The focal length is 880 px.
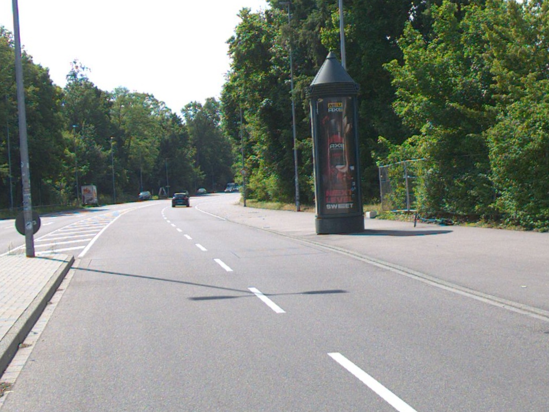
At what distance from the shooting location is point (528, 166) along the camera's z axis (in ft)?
75.5

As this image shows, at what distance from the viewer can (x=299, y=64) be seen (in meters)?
56.8

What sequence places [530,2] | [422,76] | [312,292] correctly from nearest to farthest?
[312,292], [530,2], [422,76]

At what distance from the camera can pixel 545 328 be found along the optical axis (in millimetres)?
9861

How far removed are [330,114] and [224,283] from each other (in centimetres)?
1252

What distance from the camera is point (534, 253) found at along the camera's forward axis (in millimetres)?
17048

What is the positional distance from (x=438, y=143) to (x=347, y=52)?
16.1 meters

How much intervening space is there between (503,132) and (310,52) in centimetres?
2806

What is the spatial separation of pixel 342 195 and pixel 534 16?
24.8ft

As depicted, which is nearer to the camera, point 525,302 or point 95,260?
point 525,302

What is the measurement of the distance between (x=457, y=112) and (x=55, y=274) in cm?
1527

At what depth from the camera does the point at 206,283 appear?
15535 mm

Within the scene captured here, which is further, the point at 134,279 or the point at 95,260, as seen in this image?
the point at 95,260

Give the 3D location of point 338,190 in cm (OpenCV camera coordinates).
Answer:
(196, -45, 2698)

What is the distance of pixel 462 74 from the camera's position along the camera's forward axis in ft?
95.1

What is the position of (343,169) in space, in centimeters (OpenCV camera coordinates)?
(212, -106, 2698)

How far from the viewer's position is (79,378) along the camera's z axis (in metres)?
7.81

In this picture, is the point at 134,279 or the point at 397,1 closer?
the point at 134,279

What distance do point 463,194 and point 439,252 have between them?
9.39 m

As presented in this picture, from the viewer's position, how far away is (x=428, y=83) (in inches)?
1121

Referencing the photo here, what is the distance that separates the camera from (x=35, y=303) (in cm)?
1236

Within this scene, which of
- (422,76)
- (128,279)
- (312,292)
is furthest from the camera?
(422,76)

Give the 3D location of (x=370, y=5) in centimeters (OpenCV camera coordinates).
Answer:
(464, -924, 4234)
